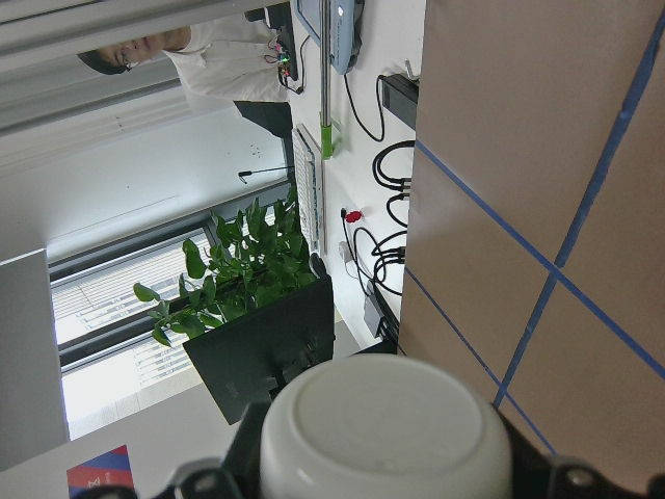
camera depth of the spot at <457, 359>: 0.723 meters
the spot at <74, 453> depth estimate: 2.431 meters
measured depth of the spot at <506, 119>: 0.434 meters
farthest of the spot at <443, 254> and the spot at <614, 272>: The spot at <443, 254>
